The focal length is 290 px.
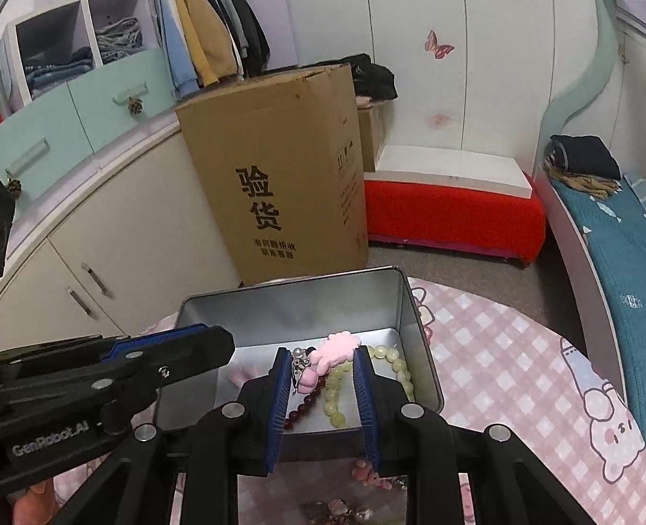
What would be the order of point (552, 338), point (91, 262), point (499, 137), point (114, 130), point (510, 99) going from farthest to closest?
point (499, 137)
point (510, 99)
point (114, 130)
point (91, 262)
point (552, 338)

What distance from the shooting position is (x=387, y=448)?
64 mm

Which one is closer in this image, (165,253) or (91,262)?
(91,262)

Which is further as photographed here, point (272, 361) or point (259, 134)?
point (259, 134)

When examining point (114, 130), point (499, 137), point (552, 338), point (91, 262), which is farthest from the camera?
point (499, 137)

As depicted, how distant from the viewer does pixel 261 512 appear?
12.8cm

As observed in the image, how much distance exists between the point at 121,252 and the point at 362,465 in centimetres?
76.5

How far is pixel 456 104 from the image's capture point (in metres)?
1.060

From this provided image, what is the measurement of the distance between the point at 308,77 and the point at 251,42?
673 millimetres

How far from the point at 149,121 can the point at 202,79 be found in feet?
0.708

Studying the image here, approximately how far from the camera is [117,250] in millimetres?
628

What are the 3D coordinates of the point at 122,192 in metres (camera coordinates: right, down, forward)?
(-0.520, -0.192, 0.622)

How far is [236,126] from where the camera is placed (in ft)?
2.232

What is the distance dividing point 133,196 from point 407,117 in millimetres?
1141

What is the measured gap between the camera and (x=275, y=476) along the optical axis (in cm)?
14.7

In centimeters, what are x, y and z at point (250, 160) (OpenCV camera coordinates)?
(-19.5, -27.9, 75.0)

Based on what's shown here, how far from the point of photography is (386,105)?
3.863ft

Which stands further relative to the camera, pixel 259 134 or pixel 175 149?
pixel 175 149

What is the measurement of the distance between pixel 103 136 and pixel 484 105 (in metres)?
1.420

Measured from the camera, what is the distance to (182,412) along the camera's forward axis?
14.2 cm

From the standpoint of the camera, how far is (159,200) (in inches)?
29.50

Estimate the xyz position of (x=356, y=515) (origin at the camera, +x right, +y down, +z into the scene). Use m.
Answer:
(0.020, 0.146, 0.122)

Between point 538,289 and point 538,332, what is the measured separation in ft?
3.651
